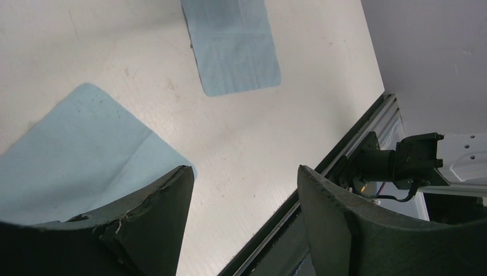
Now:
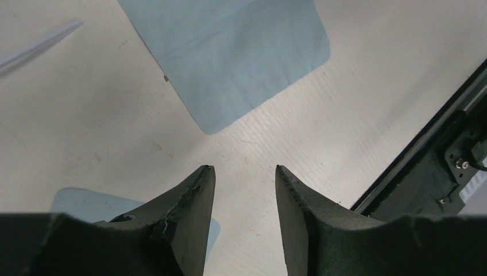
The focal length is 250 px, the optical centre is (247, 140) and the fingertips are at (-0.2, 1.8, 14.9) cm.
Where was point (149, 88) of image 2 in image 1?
[179, 46]
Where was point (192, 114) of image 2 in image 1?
[200, 76]
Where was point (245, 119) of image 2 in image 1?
[231, 97]
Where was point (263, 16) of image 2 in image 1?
[250, 42]
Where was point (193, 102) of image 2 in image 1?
[203, 69]
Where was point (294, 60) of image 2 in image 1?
[263, 75]
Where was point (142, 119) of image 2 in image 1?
[168, 63]
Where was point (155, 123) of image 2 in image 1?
[175, 70]
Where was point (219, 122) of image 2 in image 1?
[215, 90]
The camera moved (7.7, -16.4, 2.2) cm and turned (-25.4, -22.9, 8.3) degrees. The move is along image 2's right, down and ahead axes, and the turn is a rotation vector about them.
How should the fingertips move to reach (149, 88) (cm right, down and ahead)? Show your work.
Match in image 1: (179, 46)
Lens distortion: small
Corrected for the turn = (179, 46) rotated by (25.4, 22.9, -8.3) degrees = (251, -102)
Disparity in y = -102 − 88 = -190 px
Pixels from centre = -102 − 140 = -242 px
Depth = (focal length × move down − pixels from centre × move ahead) ÷ disparity = (250 × (-16.4) − (-242) × 2.2) ÷ (-190) = (-4100 − (-532.4)) ÷ (-190) = -3567.6 ÷ (-190) = 18.8 cm
Right of the camera = (x − centre x) × depth ÷ focal length = (149 − 247) × 18.8 ÷ 250 = -7.4 cm
Down from the camera = (y − centre y) × depth ÷ focal length = (88 − 140) × 18.8 ÷ 250 = -3.9 cm
From the fingertips = (right, down, depth) − fingertips = (-7.4, -3.9, 18.8) − (-0.2, 1.8, 14.9) = (-7.2, -5.7, 3.9) cm
Between the fingers? no
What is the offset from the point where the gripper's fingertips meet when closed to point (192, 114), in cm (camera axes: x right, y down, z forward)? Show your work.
Match in image 1: (200, 76)
Lens distortion: small
Corrected for the turn = (200, 76) rotated by (25.4, 22.9, -8.3) degrees = (283, -66)
Disparity in y = -66 − 114 = -180 px
Pixels from centre = -66 − 140 = -206 px
Depth = (focal length × move down − pixels from centre × move ahead) ÷ disparity = (250 × (-16.4) − (-206) × 2.2) ÷ (-180) = (-4100 − (-453.2)) ÷ (-180) = -3646.8 ÷ (-180) = 20.3 cm
Right of the camera = (x − centre x) × depth ÷ focal length = (192 − 247) × 20.3 ÷ 250 = -4.5 cm
Down from the camera = (y − centre y) × depth ÷ focal length = (114 − 140) × 20.3 ÷ 250 = -2.1 cm
From the fingertips = (right, down, depth) − fingertips = (-4.5, -2.1, 20.3) − (-0.2, 1.8, 14.9) = (-4.3, -3.9, 5.4) cm
Between the fingers? no
